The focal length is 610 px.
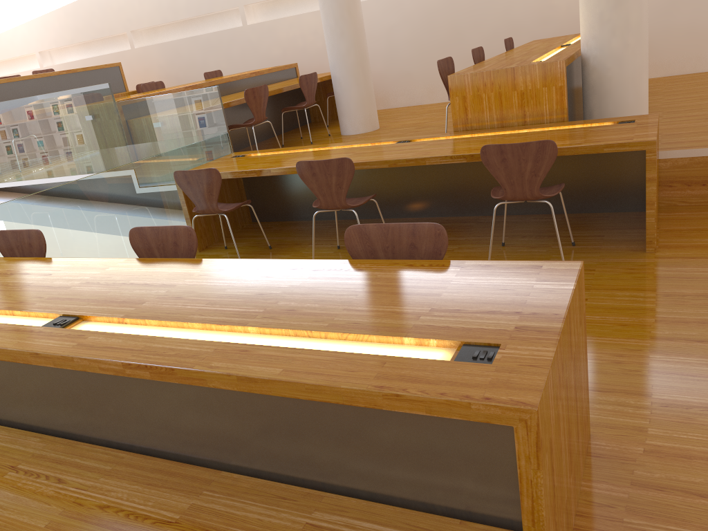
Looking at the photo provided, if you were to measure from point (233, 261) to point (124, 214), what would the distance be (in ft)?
7.34

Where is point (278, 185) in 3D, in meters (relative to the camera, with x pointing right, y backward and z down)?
(-0.61, -5.02, -0.65)

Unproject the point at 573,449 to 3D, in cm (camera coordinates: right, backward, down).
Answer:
(58, -163, 49)

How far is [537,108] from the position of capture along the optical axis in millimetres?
3987

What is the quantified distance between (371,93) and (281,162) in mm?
2572

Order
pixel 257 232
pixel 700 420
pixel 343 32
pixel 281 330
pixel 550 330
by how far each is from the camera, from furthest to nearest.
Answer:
pixel 343 32, pixel 257 232, pixel 700 420, pixel 281 330, pixel 550 330

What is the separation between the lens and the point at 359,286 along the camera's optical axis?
1889 millimetres

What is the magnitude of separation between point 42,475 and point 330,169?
2.28 m

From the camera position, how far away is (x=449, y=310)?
5.35ft

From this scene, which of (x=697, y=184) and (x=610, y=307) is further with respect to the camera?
(x=697, y=184)

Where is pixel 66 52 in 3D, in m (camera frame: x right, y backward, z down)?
(-5.01, -10.66, -3.70)

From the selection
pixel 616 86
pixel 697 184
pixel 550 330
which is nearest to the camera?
pixel 550 330

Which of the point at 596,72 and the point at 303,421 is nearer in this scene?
the point at 303,421

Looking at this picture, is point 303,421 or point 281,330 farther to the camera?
point 281,330

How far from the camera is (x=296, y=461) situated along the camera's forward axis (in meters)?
1.54

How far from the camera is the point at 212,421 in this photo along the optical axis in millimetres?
1616

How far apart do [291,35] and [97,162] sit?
3.88 m

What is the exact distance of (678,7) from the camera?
21.3 ft

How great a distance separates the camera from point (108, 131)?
552 centimetres

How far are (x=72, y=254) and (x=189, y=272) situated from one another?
6.58 ft

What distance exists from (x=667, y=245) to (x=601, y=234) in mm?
392

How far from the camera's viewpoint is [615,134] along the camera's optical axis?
3.32 meters

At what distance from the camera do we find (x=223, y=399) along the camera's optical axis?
1.56 metres
